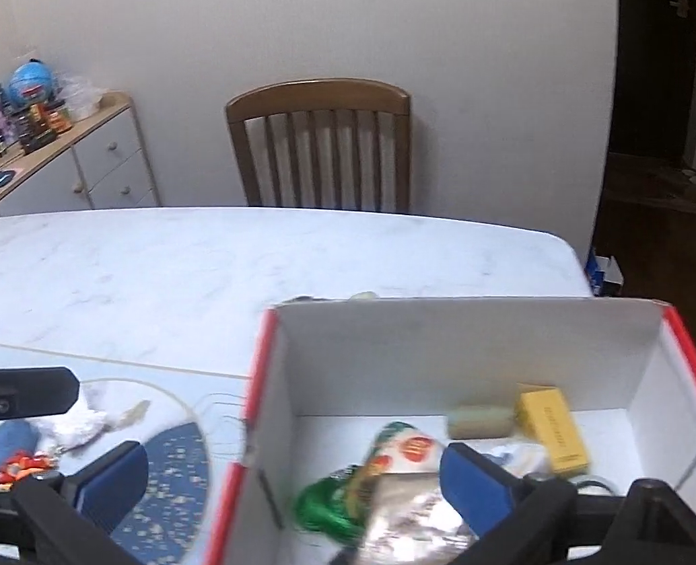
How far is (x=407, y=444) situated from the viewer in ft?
0.983

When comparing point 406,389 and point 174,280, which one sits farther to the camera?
point 174,280

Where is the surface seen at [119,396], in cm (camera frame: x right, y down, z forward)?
(-20.5, 10.1, 41.1)

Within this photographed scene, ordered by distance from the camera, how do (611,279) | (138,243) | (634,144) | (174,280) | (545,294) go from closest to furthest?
1. (545,294)
2. (174,280)
3. (138,243)
4. (611,279)
5. (634,144)

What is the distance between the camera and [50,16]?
113.1 centimetres

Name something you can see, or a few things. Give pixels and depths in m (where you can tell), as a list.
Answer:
- green ring (325, 509)
- white snack bag (409, 452): 0.293 m
- yellow carton (557, 428): 0.317 m
- pale green block (480, 422): 0.347 m
- silvery packet (409, 539): 0.218 m

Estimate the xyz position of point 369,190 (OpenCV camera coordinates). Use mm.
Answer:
(59, -242, 1301)

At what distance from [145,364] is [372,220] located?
32.6cm

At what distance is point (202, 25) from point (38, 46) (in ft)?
1.825

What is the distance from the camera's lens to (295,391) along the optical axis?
36.3cm

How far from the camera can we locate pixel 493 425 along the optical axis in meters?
0.346

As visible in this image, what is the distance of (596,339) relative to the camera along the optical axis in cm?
32.3

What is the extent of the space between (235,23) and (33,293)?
35.26 inches

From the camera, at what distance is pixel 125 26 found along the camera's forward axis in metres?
1.152

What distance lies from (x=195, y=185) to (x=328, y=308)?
4.061 feet

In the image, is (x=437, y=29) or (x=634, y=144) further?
(x=634, y=144)

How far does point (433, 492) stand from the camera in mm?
230

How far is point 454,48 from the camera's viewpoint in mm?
1109
